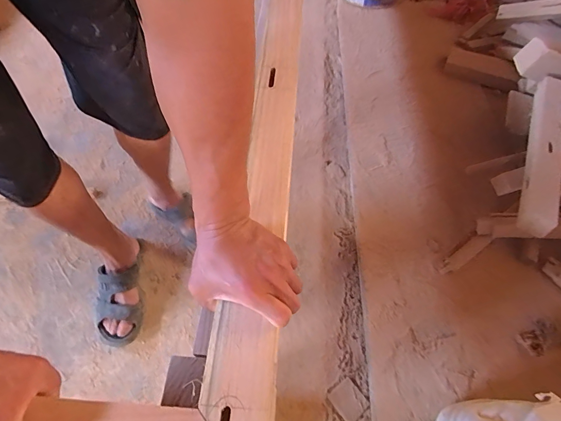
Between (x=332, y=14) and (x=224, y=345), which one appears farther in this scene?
(x=332, y=14)

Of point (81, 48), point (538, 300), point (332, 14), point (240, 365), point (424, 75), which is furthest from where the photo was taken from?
point (332, 14)

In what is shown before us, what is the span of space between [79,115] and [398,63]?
1.22 meters

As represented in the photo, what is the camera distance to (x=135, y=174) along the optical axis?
103.9 centimetres

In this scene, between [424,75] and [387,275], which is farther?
[424,75]

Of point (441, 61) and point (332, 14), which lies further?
point (332, 14)

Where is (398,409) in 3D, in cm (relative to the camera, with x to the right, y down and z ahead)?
(22.8, 38.2, 65.0)

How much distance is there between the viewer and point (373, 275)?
0.80 metres

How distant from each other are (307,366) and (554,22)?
1.47 meters

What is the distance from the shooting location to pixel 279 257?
36.7 centimetres

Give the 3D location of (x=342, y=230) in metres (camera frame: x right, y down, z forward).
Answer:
(0.173, 0.055, 0.923)

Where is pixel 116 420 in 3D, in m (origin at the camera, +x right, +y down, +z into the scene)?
(-0.151, 0.192, 0.313)

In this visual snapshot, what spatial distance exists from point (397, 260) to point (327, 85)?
2.542 feet

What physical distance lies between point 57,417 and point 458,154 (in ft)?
3.54

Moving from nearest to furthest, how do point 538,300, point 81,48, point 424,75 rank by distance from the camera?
point 81,48
point 538,300
point 424,75

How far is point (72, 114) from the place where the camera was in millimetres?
1164

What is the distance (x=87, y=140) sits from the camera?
1.11 meters

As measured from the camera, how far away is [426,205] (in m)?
0.89

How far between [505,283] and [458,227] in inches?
6.28

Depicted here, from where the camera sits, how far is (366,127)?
41.64 inches

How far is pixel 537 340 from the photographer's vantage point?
0.71m

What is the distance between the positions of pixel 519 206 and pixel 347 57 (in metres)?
0.90

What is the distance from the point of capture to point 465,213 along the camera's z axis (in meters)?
0.86
